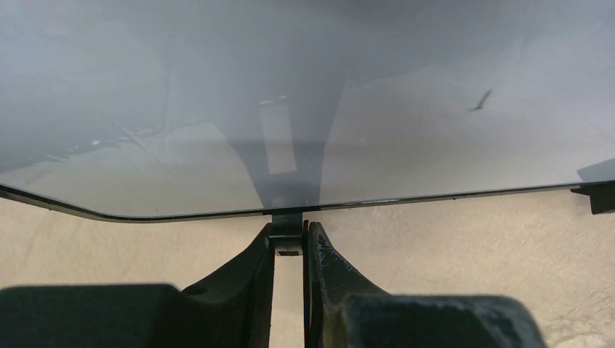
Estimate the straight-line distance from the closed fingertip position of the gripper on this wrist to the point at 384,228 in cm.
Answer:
5.2

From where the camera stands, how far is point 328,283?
3.02 inches

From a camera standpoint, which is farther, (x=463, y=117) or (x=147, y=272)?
(x=147, y=272)

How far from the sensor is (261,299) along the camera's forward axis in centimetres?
7.7

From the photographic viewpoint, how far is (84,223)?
0.161 m

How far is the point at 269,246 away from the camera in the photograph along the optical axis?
0.109 metres

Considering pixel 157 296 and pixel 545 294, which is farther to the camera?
pixel 545 294

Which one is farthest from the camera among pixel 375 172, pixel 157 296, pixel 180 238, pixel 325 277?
pixel 180 238

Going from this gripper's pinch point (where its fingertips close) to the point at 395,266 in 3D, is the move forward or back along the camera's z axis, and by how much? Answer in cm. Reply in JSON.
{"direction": "forward", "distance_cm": 3.1}

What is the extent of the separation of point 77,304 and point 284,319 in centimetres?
17.1

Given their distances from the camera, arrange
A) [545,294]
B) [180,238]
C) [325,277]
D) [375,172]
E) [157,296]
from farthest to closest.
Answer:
[545,294]
[180,238]
[375,172]
[325,277]
[157,296]

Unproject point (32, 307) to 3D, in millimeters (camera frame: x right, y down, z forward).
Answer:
(-29, 13, 32)

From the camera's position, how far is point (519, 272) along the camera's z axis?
18.5 centimetres

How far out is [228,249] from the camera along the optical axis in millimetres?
170

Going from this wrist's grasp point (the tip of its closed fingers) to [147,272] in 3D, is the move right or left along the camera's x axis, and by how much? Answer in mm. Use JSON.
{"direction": "left", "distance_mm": 84}

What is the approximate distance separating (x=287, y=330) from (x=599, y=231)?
192 millimetres

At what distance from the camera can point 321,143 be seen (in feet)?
0.326

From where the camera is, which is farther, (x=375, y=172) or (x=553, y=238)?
(x=553, y=238)

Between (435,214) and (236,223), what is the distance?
0.353 ft

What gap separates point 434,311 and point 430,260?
16.0cm

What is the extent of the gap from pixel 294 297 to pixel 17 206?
0.151 metres

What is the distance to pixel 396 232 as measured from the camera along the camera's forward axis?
0.172 meters

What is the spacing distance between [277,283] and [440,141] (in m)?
0.121

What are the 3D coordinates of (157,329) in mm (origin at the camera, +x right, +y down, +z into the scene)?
(-16, 16, 33)

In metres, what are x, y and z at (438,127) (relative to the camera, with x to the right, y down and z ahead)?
(0.041, -0.016, 0.100)

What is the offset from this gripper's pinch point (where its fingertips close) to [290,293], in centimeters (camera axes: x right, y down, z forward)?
(-0.5, 4.3, 3.3)

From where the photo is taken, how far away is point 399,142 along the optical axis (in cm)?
10.5
